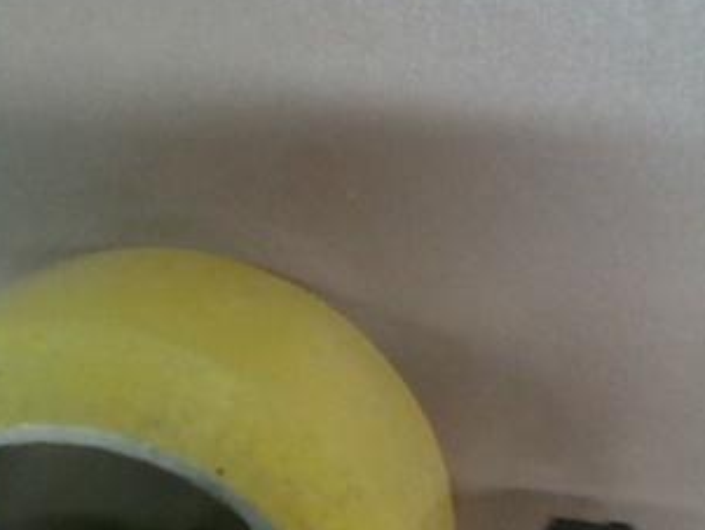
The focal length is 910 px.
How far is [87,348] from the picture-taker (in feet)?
0.392

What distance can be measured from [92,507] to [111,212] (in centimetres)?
5.8

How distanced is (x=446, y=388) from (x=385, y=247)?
0.029 meters

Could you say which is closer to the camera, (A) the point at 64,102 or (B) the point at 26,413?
(B) the point at 26,413

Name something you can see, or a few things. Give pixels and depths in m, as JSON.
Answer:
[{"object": "tape", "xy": [158, 374], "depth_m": 0.119}]

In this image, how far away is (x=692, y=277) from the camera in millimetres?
159

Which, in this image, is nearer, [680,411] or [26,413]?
[26,413]

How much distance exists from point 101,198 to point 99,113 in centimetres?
1.5

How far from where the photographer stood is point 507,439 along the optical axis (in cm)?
17.0

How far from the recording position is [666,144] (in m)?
0.155

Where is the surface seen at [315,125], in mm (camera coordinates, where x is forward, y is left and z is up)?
(161, 6, 24)

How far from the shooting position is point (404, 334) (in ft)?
0.551

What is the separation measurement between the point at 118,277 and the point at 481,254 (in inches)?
2.43

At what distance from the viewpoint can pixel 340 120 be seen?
16.1 centimetres

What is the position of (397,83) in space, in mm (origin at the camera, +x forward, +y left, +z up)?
(158, -8, 31)

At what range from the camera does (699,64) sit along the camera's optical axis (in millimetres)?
151

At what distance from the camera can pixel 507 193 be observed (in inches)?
6.29
